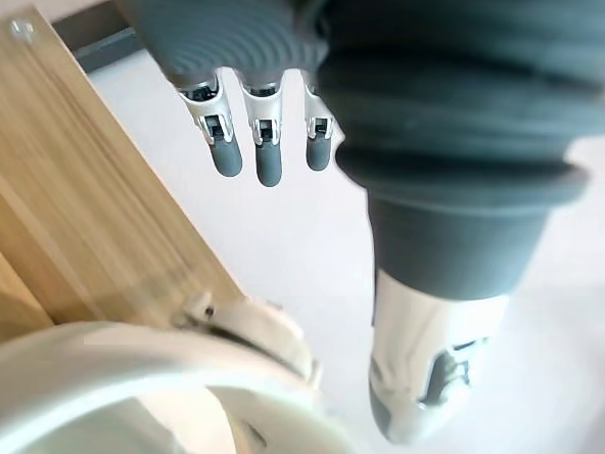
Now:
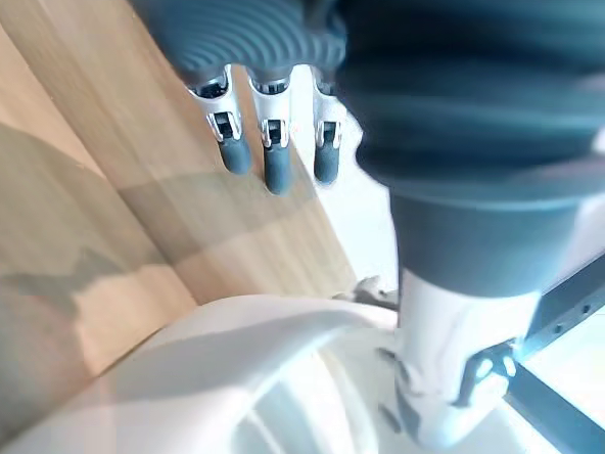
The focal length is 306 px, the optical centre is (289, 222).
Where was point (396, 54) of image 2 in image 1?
on the gripper
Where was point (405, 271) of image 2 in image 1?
on the gripper
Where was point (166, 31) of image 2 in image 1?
on the gripper
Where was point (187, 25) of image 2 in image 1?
on the gripper
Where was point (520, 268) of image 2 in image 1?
on the gripper
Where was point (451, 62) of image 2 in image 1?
on the gripper
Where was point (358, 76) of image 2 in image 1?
on the gripper
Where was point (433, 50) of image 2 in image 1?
on the gripper
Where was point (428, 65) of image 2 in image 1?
on the gripper
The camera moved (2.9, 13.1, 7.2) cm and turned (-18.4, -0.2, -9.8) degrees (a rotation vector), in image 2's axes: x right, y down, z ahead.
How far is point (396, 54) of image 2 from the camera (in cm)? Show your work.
In image 1: it moves with the camera, so can't triangulate
Depth ≈ 4.9 cm
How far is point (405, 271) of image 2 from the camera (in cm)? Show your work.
In image 1: it moves with the camera, so can't triangulate
Depth ≈ 4.8 cm
